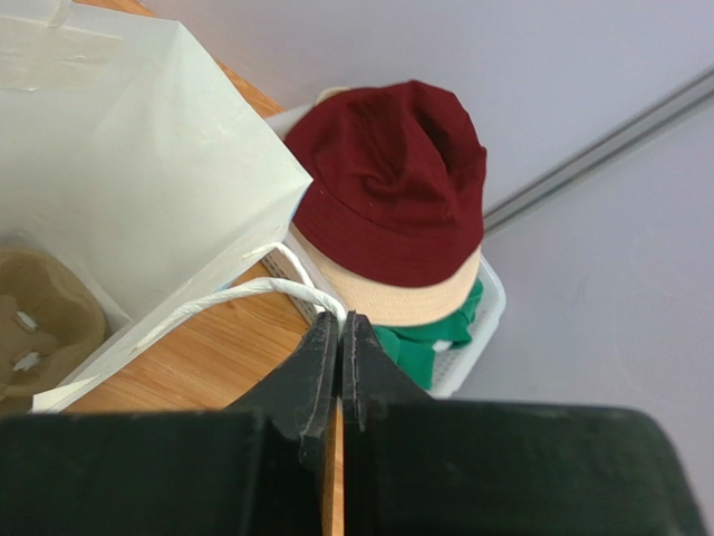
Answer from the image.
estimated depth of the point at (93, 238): 35.2 centimeters
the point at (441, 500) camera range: 3.0 centimeters
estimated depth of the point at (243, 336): 50.8 centimeters
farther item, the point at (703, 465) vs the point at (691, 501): the point at (703, 465)
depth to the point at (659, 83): 58.0 centimeters
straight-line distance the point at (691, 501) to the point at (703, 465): 45.9 centimeters
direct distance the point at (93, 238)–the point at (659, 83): 63.5 centimeters
